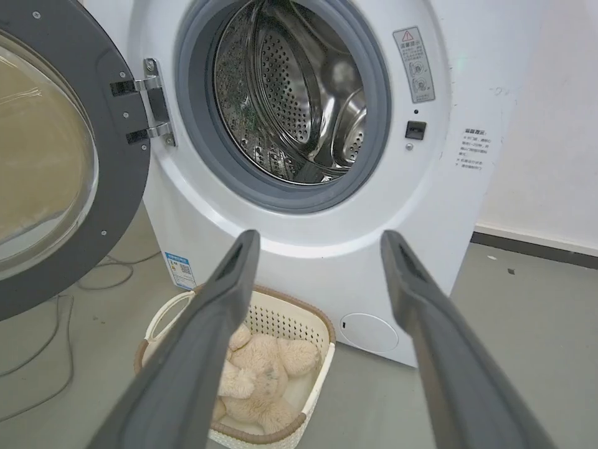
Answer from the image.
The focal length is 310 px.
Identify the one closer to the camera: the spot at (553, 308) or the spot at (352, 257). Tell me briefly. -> Should be the spot at (352, 257).
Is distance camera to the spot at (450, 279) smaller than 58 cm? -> yep
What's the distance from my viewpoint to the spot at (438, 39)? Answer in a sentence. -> The spot at (438, 39) sits about 30.5 cm away.
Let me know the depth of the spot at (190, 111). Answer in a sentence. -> The camera is 49.5 cm from the spot at (190, 111).
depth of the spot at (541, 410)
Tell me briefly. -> Around 52.1 cm.
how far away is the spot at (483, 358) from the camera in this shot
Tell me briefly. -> Around 6.2 cm.
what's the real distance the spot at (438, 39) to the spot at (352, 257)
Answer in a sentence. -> It comes to 31.6 cm.
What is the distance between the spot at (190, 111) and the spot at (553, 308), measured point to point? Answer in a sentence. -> That's roughly 92.8 cm.
